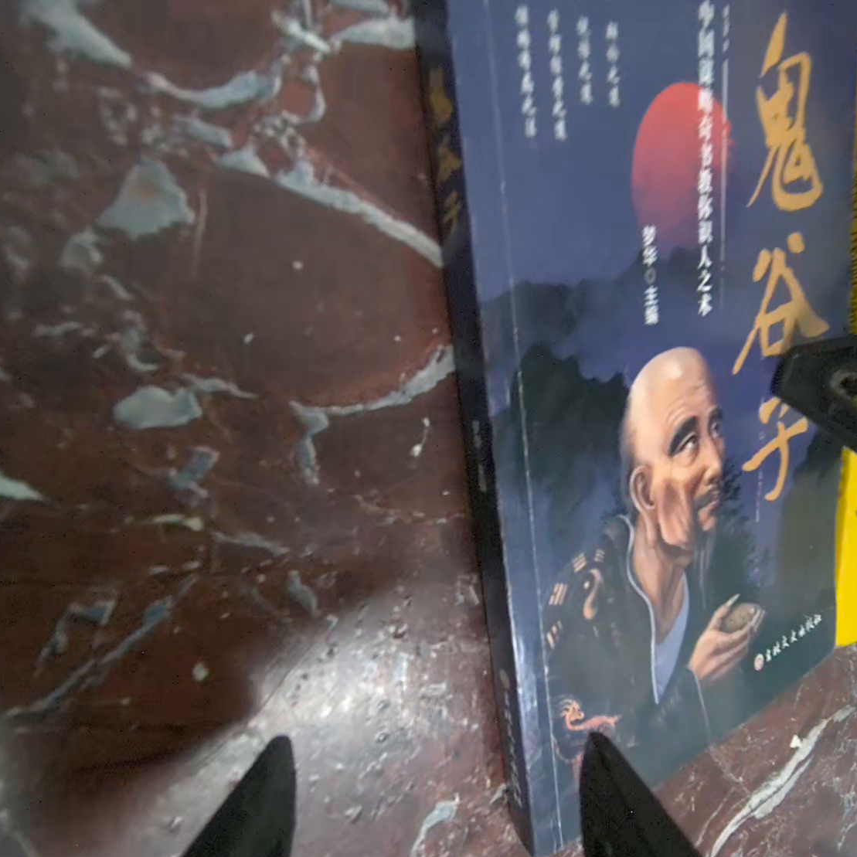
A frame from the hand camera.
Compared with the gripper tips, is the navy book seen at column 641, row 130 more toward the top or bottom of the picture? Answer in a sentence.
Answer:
The navy book seen at column 641, row 130 is closer to the top edge than the gripper tips.
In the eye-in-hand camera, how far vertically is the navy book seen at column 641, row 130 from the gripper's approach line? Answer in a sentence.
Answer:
The TCP, moving up or down in the tool frame to center on the navy book seen at column 641, row 130, needs to go 9.8 cm up.
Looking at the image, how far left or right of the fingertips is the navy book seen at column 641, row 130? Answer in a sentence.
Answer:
The arm's lateral step to align the jaws with the navy book seen at column 641, row 130 is 4.7 cm right.
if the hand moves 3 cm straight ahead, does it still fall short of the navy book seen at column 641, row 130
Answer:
Yep.
